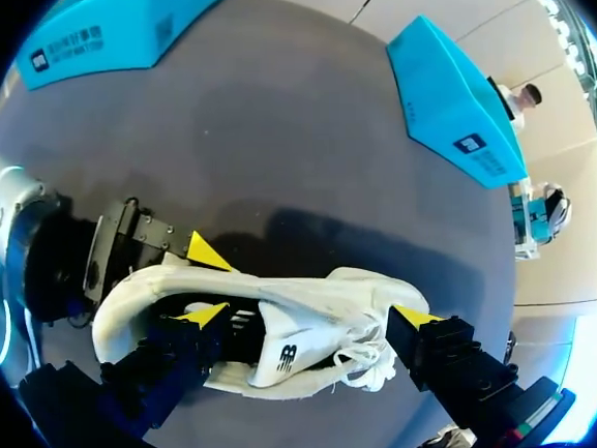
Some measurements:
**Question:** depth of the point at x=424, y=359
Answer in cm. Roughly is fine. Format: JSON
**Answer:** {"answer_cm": 6}

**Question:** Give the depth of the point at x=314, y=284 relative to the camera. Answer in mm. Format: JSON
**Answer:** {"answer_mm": 133}

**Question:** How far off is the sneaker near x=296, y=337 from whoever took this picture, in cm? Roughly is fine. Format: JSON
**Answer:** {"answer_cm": 10}

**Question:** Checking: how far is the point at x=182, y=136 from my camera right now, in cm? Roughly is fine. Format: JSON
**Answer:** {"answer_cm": 19}

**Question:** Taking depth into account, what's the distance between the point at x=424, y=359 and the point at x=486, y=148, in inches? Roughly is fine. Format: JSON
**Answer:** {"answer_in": 16}

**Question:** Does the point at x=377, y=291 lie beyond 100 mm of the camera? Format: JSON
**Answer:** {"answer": true}

